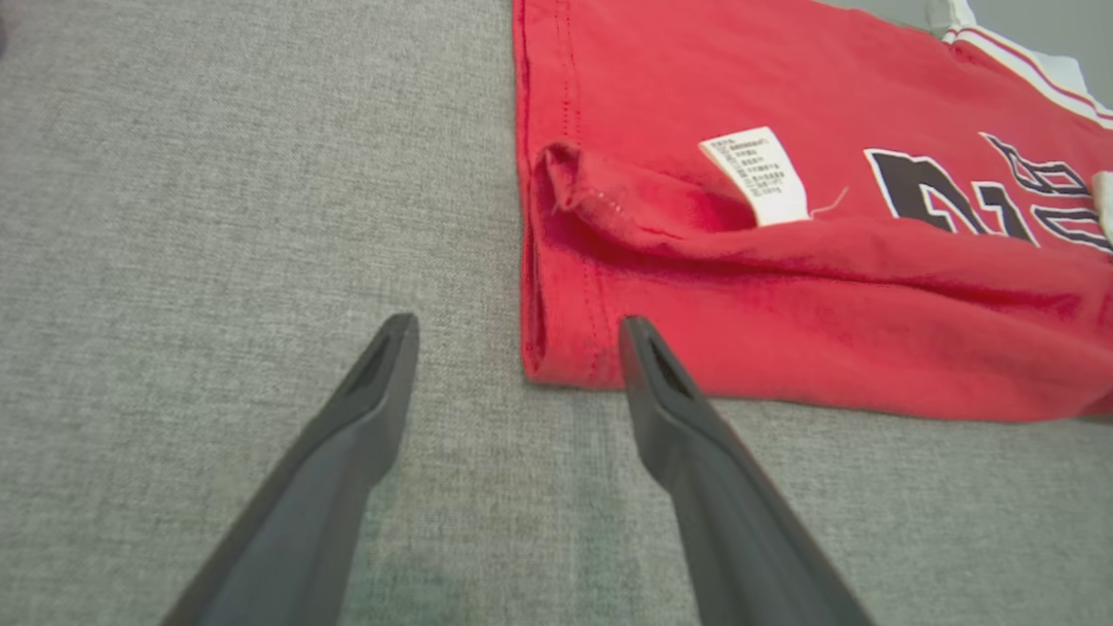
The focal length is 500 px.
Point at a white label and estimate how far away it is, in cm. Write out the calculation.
Location: (746, 152)
Edge pixels: (731, 133), (797, 220)
Size in pixels = sqrt((797 - 731)**2 + (220 - 133)**2) = 109 px
Physical size ~ 3.3 cm
Distance = focal length * physical size / size in pixels = 500 * 3.3 / 109 = 15.1 cm
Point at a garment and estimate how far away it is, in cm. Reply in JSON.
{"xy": [920, 296], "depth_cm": 15.1}
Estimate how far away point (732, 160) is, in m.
0.14
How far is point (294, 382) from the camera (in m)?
0.11
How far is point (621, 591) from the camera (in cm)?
11.0
